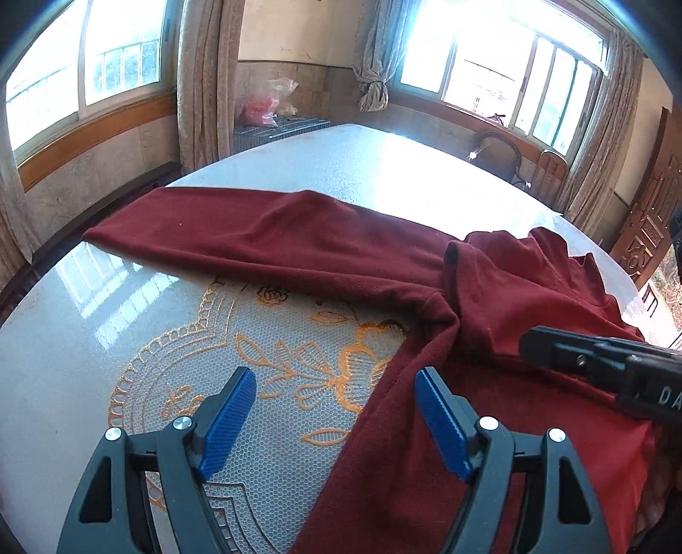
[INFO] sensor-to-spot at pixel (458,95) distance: 182.6 centimetres
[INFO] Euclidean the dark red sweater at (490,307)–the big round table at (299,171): 30.3 centimetres
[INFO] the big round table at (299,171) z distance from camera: 34.2 centimetres
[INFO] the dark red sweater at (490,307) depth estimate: 17.4 centimetres
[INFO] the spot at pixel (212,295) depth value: 17.7 centimetres
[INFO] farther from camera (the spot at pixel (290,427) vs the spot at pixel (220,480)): The spot at pixel (290,427)
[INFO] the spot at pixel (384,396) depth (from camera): 13.5 centimetres
